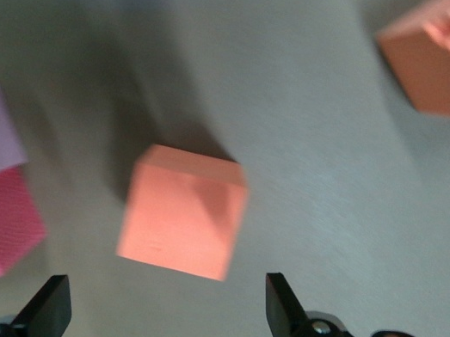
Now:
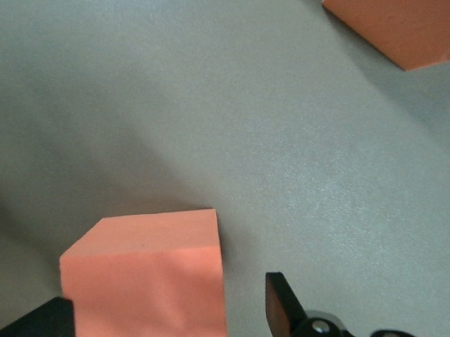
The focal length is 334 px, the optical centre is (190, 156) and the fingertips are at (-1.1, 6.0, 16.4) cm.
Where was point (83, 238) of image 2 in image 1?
[146, 152]
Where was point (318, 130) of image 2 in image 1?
[335, 133]
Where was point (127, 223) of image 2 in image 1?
[178, 153]
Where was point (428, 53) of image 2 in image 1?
[437, 107]
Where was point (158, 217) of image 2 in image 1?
[200, 157]
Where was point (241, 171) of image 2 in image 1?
[268, 143]
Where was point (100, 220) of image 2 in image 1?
[156, 144]
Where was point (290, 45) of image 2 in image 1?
[338, 62]
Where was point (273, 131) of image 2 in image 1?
[301, 122]
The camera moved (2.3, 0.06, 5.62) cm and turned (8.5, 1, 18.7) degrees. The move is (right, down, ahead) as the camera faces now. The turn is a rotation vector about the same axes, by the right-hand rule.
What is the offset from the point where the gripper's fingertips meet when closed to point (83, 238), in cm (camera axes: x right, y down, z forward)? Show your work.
Same point in image 1: (146, 152)
Lens distortion: small
Corrected for the turn = (146, 152) rotated by (-8.5, -1, -18.7) degrees = (149, 217)
Parallax in x = 149 − 83 = 66 px
Pixels from centre = 149 − 190 = -41 px
Depth = (focal length × move right − pixels from centre × move ahead) ÷ parallax = (334 × 2.3 − (-41) × 5.62) ÷ 66 = (768.2 − (-230.42)) ÷ 66 = 998.62 ÷ 66 = 15.1 cm
Right of the camera = (x − centre x) × depth ÷ focal length = (83 − 190) × 15.1 ÷ 334 = -4.8 cm
Down from the camera = (y − centre y) × depth ÷ focal length = (238 − 156) × 15.1 ÷ 334 = 3.7 cm
Offset = (right, down, depth) − fingertips = (-4.8, 3.7, 15.1) − (-1.1, 6.0, 16.4) = (-3.7, -2.3, -1.3) cm
Between the fingers? no
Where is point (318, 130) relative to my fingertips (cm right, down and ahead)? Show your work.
Same point in image 1: (335, 133)
Lens distortion: small
Corrected for the turn = (335, 133) rotated by (-8.5, -1, -18.7) degrees = (320, 138)
Parallax in y = 138 − 130 = 8 px, too small to triangulate
Depth by eye ≈ 17.8 cm
Right of the camera = (x − centre x) × depth ÷ focal length = (318 − 190) × 17.8 ÷ 334 = 6.8 cm
Down from the camera = (y − centre y) × depth ÷ focal length = (130 − 156) × 17.8 ÷ 334 = -1.4 cm
Offset = (right, down, depth) − fingertips = (6.8, -1.4, 17.8) − (-1.1, 6.0, 16.4) = (7.9, -7.4, 1.4) cm
Between the fingers? no
